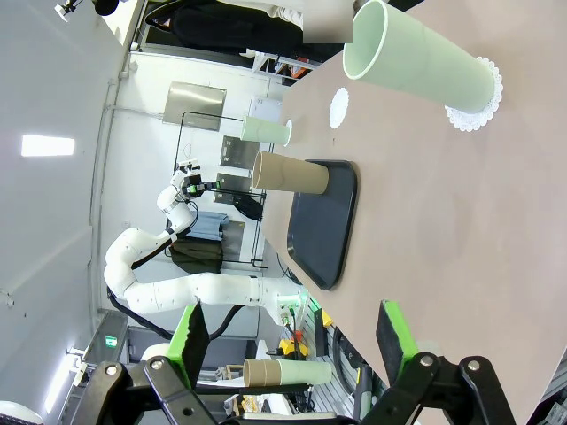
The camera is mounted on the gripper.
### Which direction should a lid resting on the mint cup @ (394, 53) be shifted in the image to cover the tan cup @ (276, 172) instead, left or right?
left

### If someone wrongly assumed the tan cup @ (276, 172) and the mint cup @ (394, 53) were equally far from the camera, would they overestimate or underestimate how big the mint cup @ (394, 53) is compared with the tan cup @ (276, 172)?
overestimate

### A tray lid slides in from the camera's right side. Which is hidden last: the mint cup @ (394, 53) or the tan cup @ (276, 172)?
the tan cup

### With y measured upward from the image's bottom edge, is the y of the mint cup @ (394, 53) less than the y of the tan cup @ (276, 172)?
no

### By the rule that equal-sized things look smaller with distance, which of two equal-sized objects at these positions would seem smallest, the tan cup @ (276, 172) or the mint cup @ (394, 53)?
the tan cup

